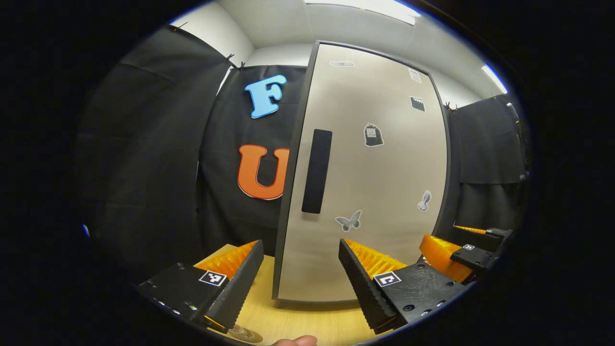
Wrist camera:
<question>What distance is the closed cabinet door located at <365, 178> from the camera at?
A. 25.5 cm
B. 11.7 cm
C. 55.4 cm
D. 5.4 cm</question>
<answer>A</answer>
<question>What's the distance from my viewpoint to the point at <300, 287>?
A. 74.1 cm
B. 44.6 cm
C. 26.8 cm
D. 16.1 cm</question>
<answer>C</answer>
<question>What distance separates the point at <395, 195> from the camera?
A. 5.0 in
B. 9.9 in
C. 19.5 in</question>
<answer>B</answer>
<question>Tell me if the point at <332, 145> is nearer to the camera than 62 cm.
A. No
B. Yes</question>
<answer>B</answer>
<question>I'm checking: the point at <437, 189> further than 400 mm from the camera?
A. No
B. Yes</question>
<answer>A</answer>
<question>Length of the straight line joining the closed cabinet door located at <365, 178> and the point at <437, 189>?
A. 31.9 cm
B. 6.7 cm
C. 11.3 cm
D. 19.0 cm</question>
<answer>D</answer>
